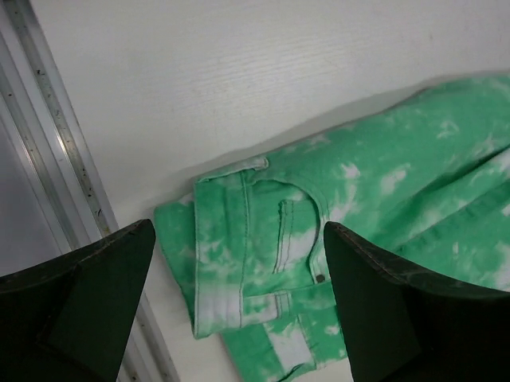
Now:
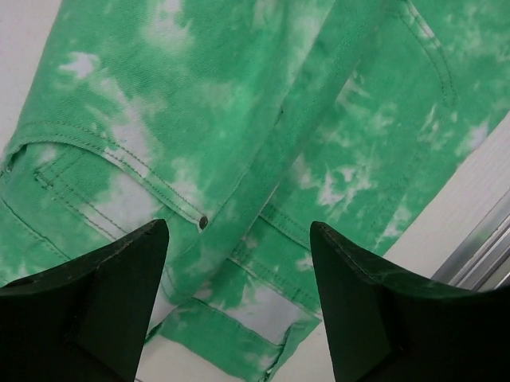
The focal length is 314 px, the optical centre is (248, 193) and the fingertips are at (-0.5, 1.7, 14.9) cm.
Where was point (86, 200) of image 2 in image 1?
[291, 232]
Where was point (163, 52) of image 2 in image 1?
[380, 191]
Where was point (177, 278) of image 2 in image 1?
[293, 303]
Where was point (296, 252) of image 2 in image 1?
[332, 321]
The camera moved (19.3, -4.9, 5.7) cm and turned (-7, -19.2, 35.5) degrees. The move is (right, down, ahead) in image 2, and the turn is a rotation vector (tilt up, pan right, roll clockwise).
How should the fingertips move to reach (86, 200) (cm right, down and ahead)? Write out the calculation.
In image 1: (291, 232)
Lens distortion: small
Without the rotation = (291, 232) rotated by (7, 19.2, -35.5) degrees = (406, 128)
Disparity in x = 406 - 86 = 320 px
Pixels from centre = 406 - 248 = 158 px
Depth = (focal length * move right - pixels from centre * move ahead) / disparity = (314 * 19.3 - 158 * 5.7) / 320 = (6060.2 - 900.6) / 320 = 5159.6 / 320 = 16.1 cm
Right of the camera = (x - centre x) * depth / focal length = (86 - 248) * 16.1 / 314 = -8.3 cm
Down from the camera = (y - centre y) * depth / focal length = (200 - 193) * 16.1 / 314 = 0.4 cm
From the fingertips = (right, down, depth) - fingertips = (-8.3, 0.4, 16.1) - (-0.5, 1.7, 14.9) = (-7.8, -1.3, 1.2) cm
Would closing now pinch that exact spot? no
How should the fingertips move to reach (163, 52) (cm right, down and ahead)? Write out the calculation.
In image 1: (380, 191)
Lens distortion: small
Without the rotation = (380, 191) rotated by (7, 19.2, -35.5) degrees = (480, 16)
Disparity in x = 480 - 163 = 317 px
Pixels from centre = 480 - 248 = 232 px
Depth = (focal length * move right - pixels from centre * move ahead) / disparity = (314 * 19.3 - 232 * 5.7) / 317 = (6060.2 - 1322.4) / 317 = 4737.8 / 317 = 14.9 cm
Right of the camera ~ -4.1 cm
Down from the camera ~ -6.9 cm
From the fingertips = (right, down, depth) - fingertips = (-4.1, -6.9, 14.9) - (-0.5, 1.7, 14.9) = (-3.6, -8.6, 0.0) cm
Would closing now pinch that exact spot? no
